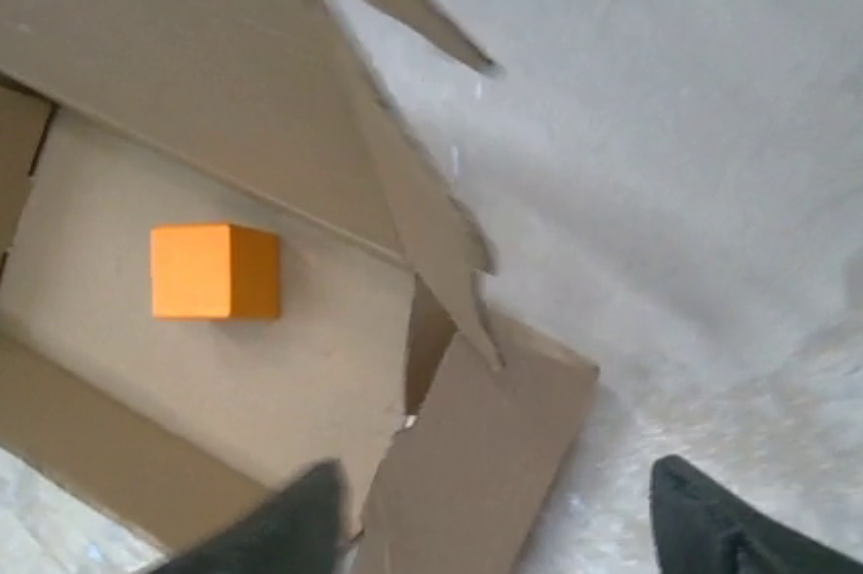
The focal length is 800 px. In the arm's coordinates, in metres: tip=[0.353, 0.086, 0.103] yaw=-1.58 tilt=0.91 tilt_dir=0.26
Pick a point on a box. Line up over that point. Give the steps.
Box: pixel (5, 314)
Where the gripper would land: (602, 430)
Error right in the picture ≈ -0.230 m
Error up in the picture ≈ 0.040 m
Picture right, in the arm's axes = (cos(yaw), sin(yaw)) = (cos(-1.58), sin(-1.58)) = (-0.009, -1.000)
Picture up, in the arm's axes = (-sin(yaw), cos(yaw)) = (1.000, -0.009)
Move = error right · picture right + error up · picture up = -0.230 · (-0.009, -1.000) + 0.040 · (1.000, -0.009) = (0.042, 0.230) m
Target = tip + move = (0.353, 0.086) + (0.042, 0.230) = (0.395, 0.316) m
Distance to move = √(0.042² + 0.230²) = 0.234 m
Lined up before moving (within 0.02 m)? 0.234 ≥ 0.02, so no
